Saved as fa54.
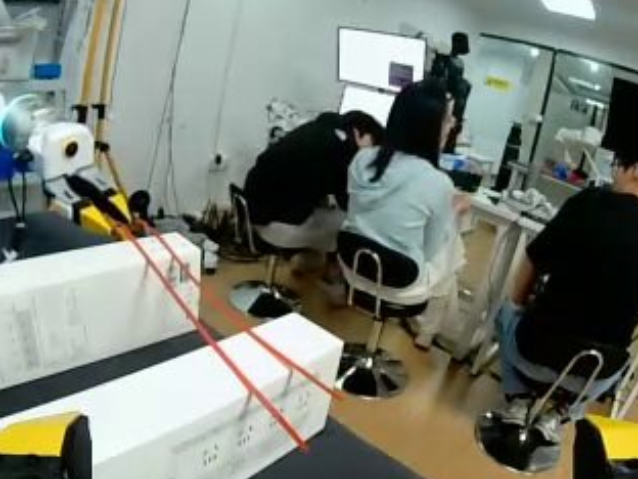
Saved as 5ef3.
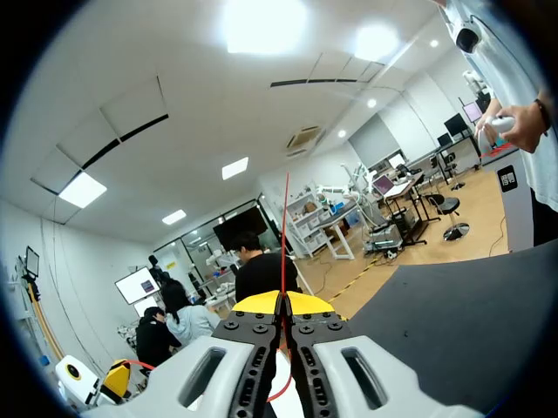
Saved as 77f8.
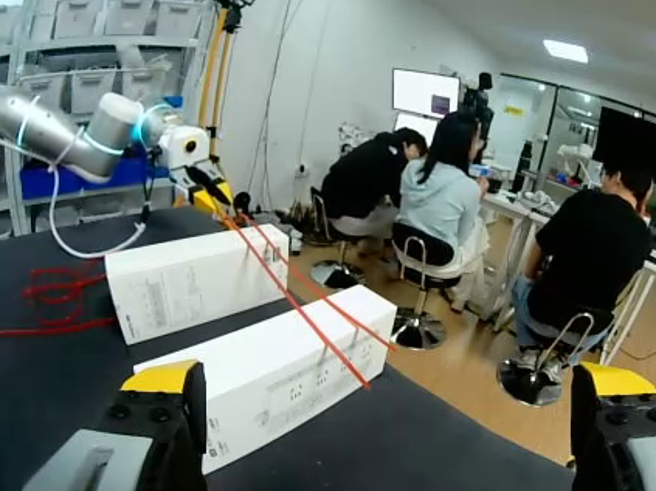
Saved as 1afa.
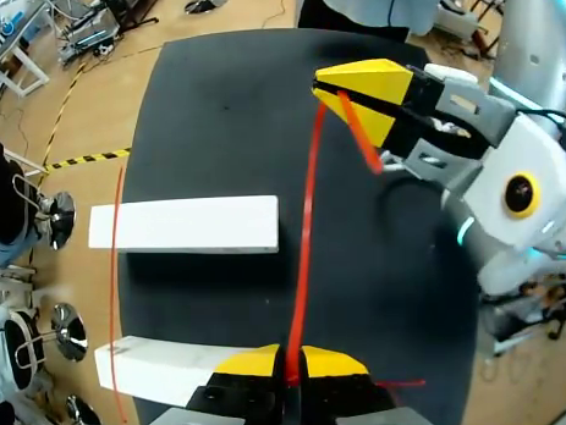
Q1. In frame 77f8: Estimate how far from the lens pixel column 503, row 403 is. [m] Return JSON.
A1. {"answer_m": 1.24}

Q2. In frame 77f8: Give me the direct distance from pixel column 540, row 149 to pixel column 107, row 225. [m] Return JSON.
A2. {"answer_m": 5.50}

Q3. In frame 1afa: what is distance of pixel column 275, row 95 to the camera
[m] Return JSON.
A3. {"answer_m": 0.48}

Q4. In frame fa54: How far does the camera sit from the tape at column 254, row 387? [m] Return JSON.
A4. {"answer_m": 0.29}

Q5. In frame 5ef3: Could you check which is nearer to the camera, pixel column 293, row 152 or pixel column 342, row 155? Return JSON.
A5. {"answer": "pixel column 293, row 152"}

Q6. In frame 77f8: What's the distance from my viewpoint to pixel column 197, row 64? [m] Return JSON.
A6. {"answer_m": 1.82}

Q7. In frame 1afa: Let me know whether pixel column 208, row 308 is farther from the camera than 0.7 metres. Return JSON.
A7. {"answer": false}

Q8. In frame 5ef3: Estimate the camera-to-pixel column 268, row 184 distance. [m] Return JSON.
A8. {"answer_m": 4.97}

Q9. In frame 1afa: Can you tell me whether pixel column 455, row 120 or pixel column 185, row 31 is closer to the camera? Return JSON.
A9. {"answer": "pixel column 455, row 120"}

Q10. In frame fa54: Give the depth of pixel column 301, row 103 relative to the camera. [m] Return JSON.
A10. {"answer_m": 3.42}

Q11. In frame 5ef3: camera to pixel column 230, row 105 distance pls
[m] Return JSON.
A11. {"answer_m": 1.89}

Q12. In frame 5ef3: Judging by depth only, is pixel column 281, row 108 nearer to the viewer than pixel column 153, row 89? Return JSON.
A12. {"answer": false}

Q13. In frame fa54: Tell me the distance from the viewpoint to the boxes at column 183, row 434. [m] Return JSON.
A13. {"answer_m": 0.25}

